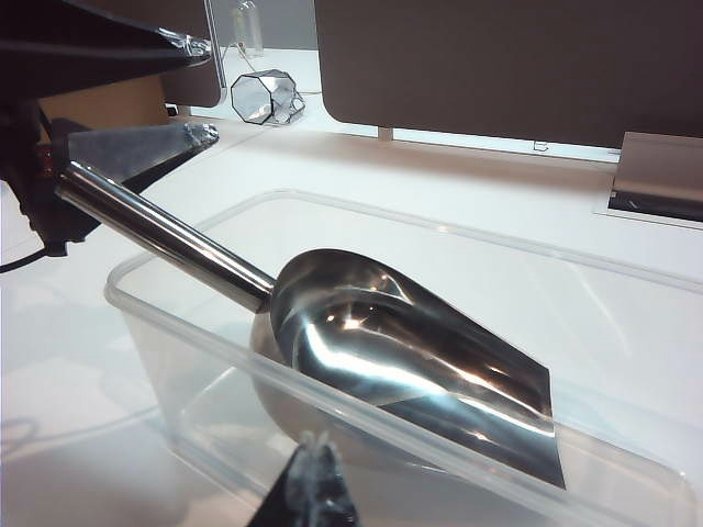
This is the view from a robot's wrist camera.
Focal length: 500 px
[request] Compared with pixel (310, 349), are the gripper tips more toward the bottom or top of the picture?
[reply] bottom
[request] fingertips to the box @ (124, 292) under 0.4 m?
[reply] yes
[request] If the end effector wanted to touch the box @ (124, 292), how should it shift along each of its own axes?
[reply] 0.100 m to the left, 0.050 m down, 0.124 m forward
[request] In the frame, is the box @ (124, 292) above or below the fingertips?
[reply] above
